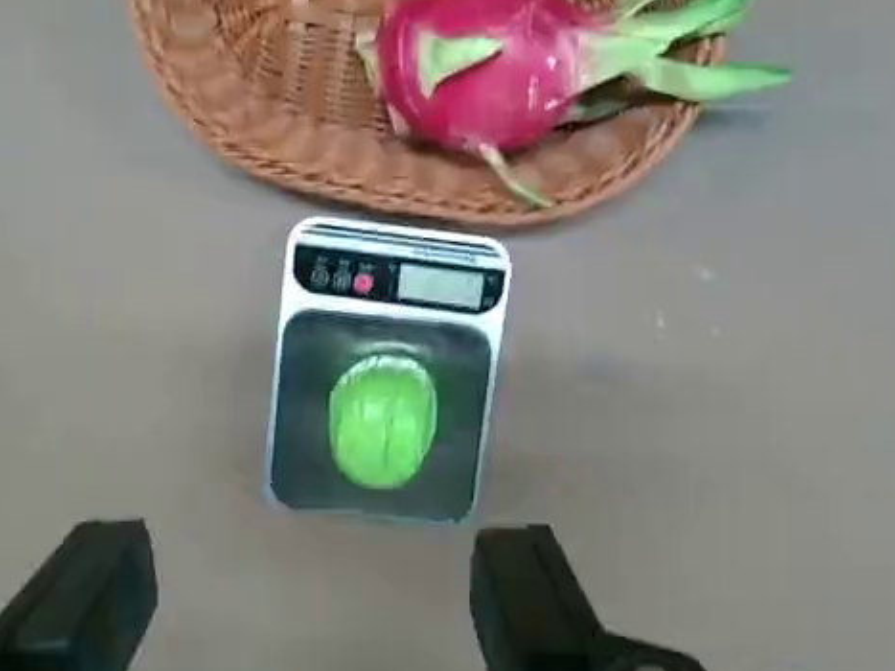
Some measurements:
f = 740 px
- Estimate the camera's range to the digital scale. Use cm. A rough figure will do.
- 49 centimeters
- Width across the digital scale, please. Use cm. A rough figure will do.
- 14 centimeters
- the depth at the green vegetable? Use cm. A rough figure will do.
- 42 centimeters
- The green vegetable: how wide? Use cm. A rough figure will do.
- 6 centimeters
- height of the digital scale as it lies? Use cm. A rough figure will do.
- 10 centimeters
